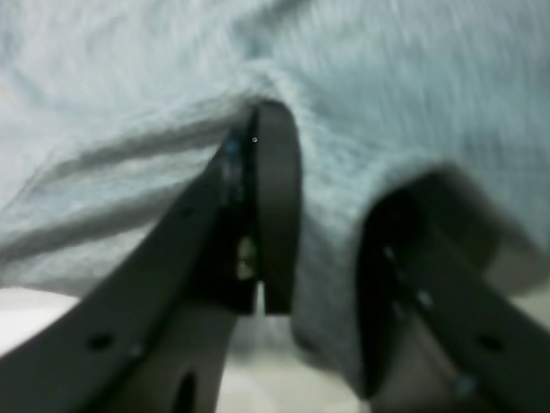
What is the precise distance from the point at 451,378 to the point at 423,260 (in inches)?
0.83

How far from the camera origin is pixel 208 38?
0.195 meters

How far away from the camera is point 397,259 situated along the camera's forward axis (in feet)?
0.246

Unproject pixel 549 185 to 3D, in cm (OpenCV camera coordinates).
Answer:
(8.6, -0.6, 14.7)

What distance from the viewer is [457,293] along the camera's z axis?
6.7cm

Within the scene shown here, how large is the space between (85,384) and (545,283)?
0.481ft

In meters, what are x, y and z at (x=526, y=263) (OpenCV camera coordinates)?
(0.080, 0.018, 0.152)

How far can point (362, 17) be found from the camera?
6.72 inches

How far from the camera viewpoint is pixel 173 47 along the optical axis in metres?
0.202

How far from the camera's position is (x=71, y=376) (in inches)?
2.22

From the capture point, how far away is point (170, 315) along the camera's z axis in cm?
6.6

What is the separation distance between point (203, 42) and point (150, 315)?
153 mm

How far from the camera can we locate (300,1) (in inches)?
7.08

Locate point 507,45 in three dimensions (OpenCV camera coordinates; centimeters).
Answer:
(7.6, -5.2, 15.0)

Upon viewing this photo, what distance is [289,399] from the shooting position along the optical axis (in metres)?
0.192
